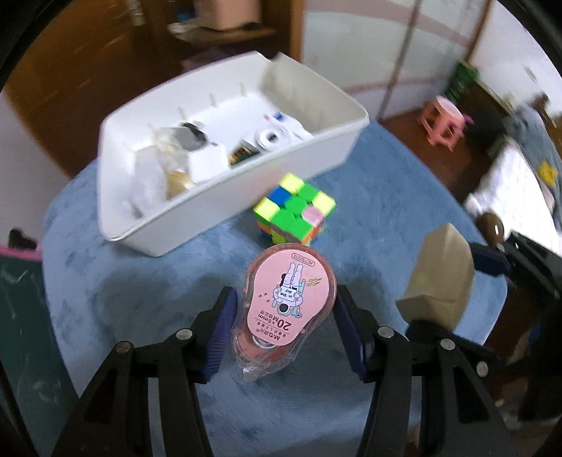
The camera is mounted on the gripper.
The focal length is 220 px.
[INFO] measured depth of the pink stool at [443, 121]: 107.5 cm.
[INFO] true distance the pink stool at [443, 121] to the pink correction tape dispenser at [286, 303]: 167.8 cm.
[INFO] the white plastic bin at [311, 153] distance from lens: 21.8 cm.
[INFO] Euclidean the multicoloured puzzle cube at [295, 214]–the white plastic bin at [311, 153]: 7.1 cm.
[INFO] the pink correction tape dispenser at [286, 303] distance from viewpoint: 10.0 cm.
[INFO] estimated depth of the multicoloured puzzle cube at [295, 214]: 19.8 cm.
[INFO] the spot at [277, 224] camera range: 19.3 cm.
